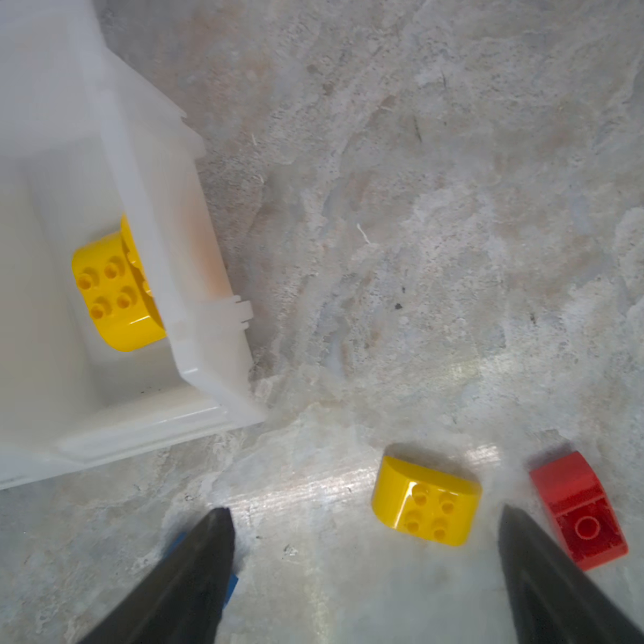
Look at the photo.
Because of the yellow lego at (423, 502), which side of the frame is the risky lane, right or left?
Right.
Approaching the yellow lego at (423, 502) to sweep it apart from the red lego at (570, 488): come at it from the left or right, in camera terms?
Right.
